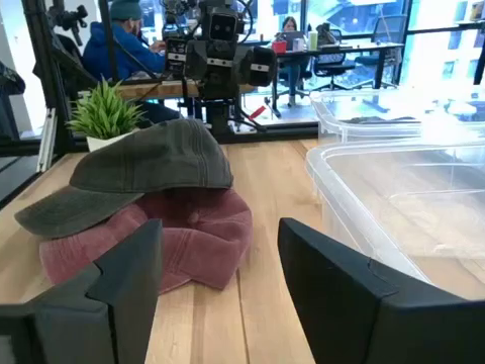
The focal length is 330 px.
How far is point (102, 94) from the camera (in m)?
0.60
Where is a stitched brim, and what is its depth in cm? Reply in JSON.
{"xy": [74, 208], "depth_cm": 37.9}
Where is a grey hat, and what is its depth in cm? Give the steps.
Location: (169, 157)
Endpoints: (34, 203), (220, 148)
Apparent span = √((220 - 34)² + (203 - 148)²) = 194 px
Physical span ≈ 23.8 cm
Depth = focal length × physical span / apparent span = 330 × 23.8 / 194 = 40.5 cm
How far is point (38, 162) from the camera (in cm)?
68.6
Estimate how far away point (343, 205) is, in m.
0.18
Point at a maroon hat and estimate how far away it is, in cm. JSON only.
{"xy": [204, 213], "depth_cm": 39.0}
